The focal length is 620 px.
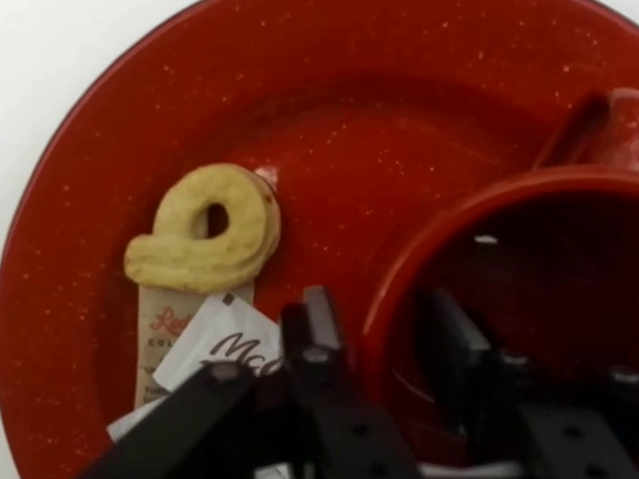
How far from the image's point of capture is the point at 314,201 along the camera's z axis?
212mm

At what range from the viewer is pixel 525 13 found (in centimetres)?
18.0

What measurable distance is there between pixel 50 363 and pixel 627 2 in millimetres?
226

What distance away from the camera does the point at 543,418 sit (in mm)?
104

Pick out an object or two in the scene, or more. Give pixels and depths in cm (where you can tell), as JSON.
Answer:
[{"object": "mug", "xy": [630, 296], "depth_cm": 18.0}, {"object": "plate", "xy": [101, 178], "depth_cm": 20.3}, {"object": "ring-shaped biscuit", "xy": [214, 234]}]

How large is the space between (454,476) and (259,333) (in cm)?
12.0

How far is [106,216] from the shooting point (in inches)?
8.12

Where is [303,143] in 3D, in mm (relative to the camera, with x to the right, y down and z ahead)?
(-6, -32, 210)

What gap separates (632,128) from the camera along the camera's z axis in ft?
0.513

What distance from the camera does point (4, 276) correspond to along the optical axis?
0.203m

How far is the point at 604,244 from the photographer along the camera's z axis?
18.0cm

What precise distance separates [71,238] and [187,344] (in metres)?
0.055

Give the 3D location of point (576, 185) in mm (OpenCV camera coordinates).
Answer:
(55, -12, 140)

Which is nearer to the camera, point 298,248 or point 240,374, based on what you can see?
point 240,374

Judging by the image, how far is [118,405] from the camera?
216 millimetres

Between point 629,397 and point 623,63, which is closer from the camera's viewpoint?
point 629,397

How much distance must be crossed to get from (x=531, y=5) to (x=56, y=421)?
20.2 centimetres

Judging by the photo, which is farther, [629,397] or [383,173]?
[383,173]
